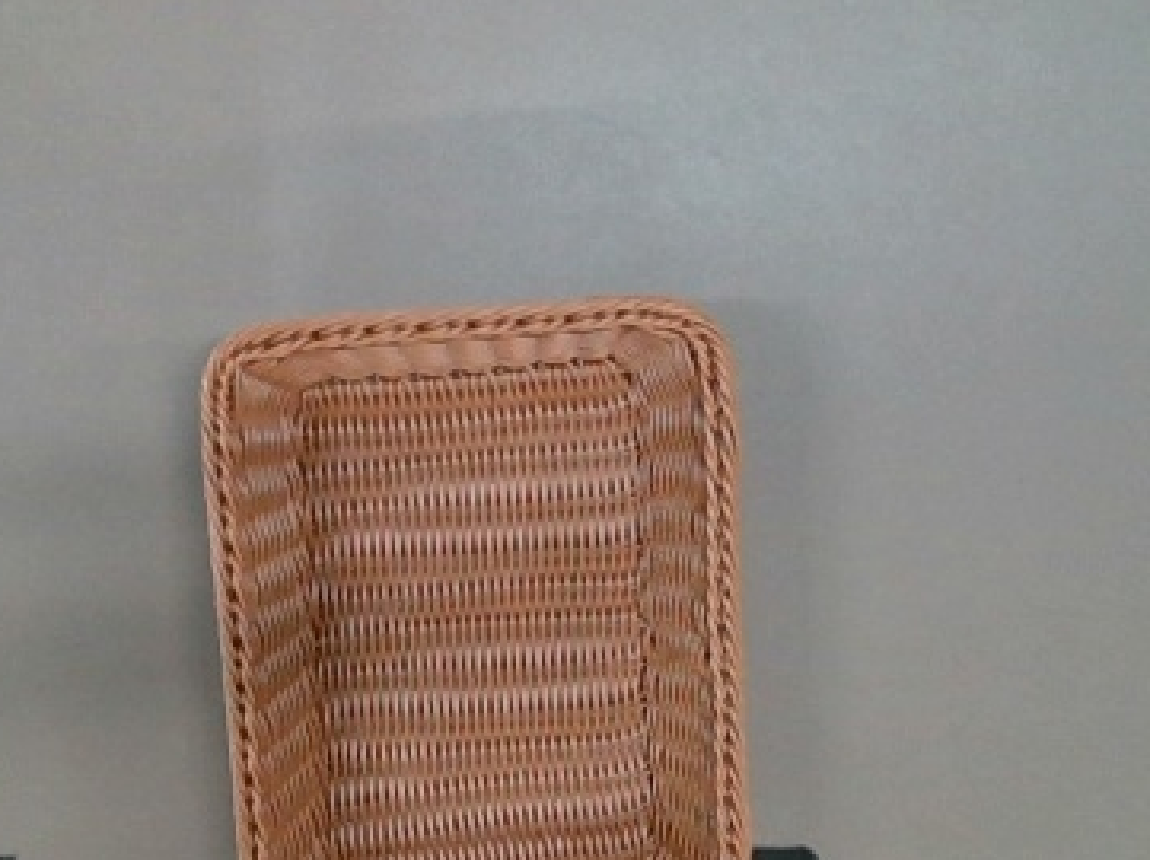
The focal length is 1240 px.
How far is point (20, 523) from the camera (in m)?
0.630
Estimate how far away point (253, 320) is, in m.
0.615
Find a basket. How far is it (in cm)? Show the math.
Location: (473, 508)
Endpoints: (226, 671), (738, 641)
Span in pixels = sqrt((738 - 226)**2 + (671 - 641)**2) = 513 px
True span ~ 23.9 cm
Depth = focal length * true span / span in pixels = 1240 * 23.9 / 513 = 57.8 cm
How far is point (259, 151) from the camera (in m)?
0.604
